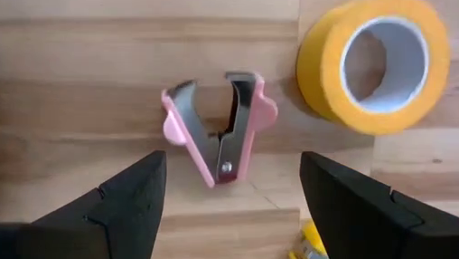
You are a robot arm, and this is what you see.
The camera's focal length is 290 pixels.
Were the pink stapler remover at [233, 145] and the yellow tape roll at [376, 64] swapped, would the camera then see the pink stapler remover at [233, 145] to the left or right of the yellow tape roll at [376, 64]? right
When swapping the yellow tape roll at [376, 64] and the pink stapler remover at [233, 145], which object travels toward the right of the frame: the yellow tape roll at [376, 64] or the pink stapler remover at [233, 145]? the pink stapler remover
